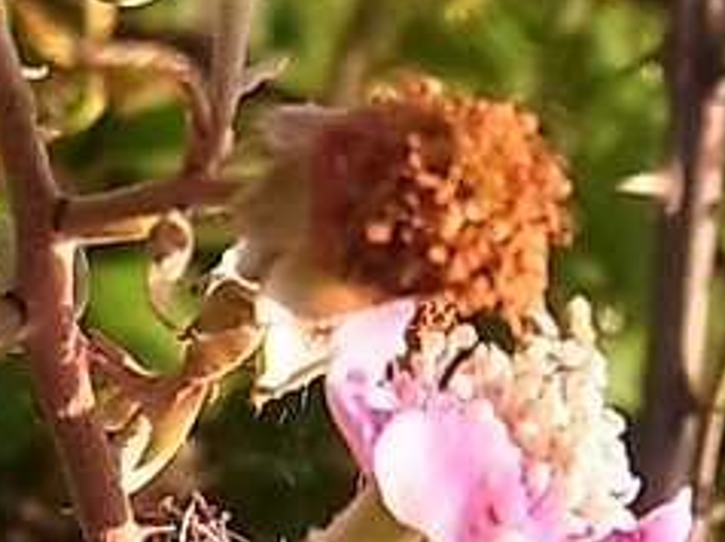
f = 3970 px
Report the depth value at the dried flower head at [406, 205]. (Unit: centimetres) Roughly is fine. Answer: 19 centimetres.
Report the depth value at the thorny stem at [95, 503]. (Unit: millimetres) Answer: 202 millimetres.
